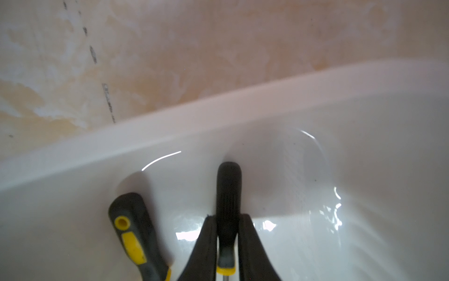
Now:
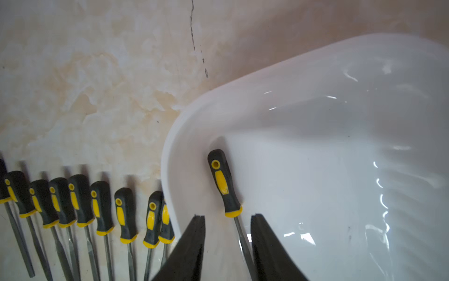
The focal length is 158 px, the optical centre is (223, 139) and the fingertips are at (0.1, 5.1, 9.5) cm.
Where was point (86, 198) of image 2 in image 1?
out of view
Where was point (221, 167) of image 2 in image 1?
[133, 226]
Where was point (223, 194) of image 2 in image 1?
[138, 264]
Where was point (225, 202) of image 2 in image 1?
[143, 273]
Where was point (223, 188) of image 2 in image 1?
[138, 256]
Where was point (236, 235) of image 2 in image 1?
out of view
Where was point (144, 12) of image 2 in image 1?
out of view
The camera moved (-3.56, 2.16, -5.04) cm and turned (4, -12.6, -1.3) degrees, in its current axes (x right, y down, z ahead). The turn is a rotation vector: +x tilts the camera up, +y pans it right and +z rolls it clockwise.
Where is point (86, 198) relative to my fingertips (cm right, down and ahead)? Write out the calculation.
Match in image 1: out of view, so can't triangulate
Estimated depth: about 19.9 cm
Right of the camera: about -17.4 cm
Down from the camera: about 7.0 cm
Offset = (right, down, depth) - fingertips = (-17.4, 7.0, 19.9) - (0.1, 5.1, 9.5) = (-17.5, 1.9, 10.4) cm
Between the fingers? no
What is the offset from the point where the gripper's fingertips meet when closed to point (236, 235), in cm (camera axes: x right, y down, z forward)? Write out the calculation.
Match in image 1: out of view, so can't triangulate
Estimated depth: about 16.3 cm
Right of the camera: about 1.3 cm
Down from the camera: about 9.3 cm
Offset = (right, down, depth) - fingertips = (1.3, 9.3, 16.3) - (0.1, 5.1, 9.5) = (1.2, 4.2, 6.8) cm
Between the fingers? no
